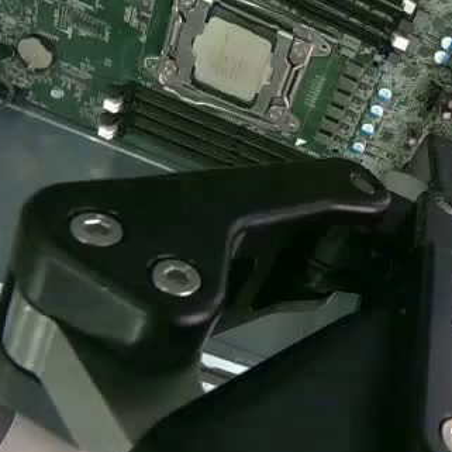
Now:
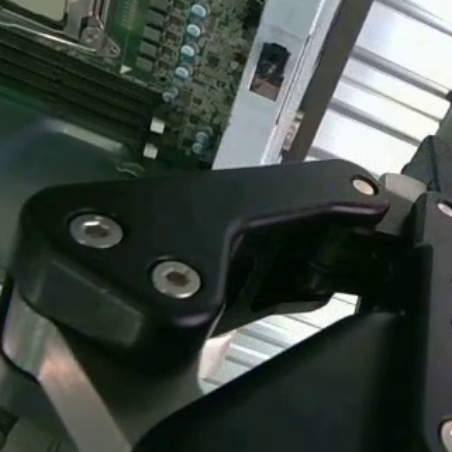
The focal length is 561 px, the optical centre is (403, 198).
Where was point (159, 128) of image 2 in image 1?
hidden
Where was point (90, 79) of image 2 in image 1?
[266, 151]
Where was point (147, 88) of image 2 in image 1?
[319, 158]
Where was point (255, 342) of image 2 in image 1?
hidden
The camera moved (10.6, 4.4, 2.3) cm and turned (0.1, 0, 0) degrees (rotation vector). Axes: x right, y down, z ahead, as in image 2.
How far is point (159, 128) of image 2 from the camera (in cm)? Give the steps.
Same point in image 1: hidden, so can't triangulate
Estimated depth ≈ 35.0 cm
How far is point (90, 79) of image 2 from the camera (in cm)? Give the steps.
Same point in image 1: (266, 151)
Lens distortion: small
With the camera's turn undone = (266, 151) rotated by (-0.1, 0, 0) degrees = (266, 152)
Parallax in x = 266 − 90 = 176 px
Pixels from centre = 266 − 403 = -137 px
Depth = (focal length × move right − pixels from centre × move ahead) / parallax = (561 × 10.6 − (-137) × 2.3) / 176 = (5946.6 − (-315.1)) / 176 = 6261.7 / 176 = 35.6 cm
